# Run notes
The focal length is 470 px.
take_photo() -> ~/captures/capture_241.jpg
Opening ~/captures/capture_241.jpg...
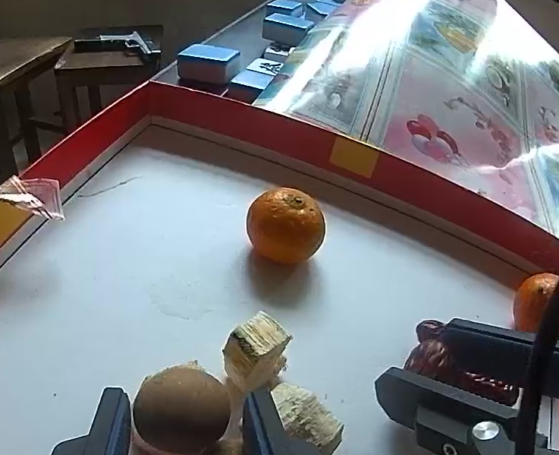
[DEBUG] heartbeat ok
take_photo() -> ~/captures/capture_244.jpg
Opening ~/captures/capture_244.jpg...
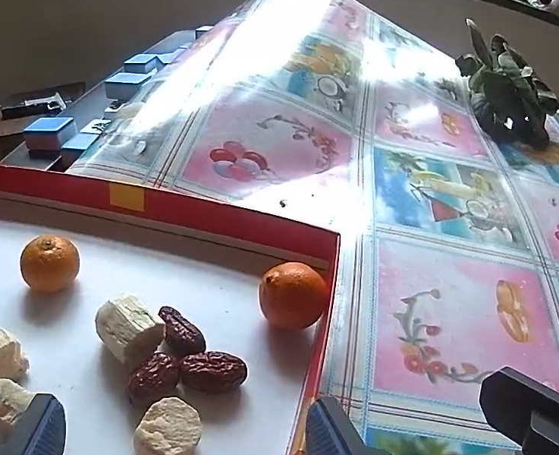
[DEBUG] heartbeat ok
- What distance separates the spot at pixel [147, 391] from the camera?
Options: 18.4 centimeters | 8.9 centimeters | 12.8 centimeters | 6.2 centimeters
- 18.4 centimeters
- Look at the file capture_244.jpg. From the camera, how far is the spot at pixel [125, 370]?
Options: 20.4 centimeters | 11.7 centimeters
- 20.4 centimeters
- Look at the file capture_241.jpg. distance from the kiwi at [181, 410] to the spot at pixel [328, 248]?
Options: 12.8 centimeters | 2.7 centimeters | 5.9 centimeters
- 12.8 centimeters
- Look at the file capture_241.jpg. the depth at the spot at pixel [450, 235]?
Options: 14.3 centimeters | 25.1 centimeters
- 25.1 centimeters
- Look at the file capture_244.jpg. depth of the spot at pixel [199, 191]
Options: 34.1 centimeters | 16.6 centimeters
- 34.1 centimeters
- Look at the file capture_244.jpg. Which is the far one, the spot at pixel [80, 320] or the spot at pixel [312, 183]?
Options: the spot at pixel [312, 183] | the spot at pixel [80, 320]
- the spot at pixel [312, 183]
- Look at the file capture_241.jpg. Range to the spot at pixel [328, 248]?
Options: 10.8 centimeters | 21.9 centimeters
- 21.9 centimeters
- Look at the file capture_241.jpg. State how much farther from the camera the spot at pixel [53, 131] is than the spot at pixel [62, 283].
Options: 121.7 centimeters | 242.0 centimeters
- 121.7 centimeters
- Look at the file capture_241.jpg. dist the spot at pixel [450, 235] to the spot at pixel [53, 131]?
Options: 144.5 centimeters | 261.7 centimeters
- 144.5 centimeters
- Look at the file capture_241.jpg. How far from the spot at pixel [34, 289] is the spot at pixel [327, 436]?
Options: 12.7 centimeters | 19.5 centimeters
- 12.7 centimeters
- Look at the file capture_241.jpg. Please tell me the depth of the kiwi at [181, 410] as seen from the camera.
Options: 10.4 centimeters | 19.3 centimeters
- 10.4 centimeters
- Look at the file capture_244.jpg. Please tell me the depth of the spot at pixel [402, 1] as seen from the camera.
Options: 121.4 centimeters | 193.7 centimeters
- 121.4 centimeters
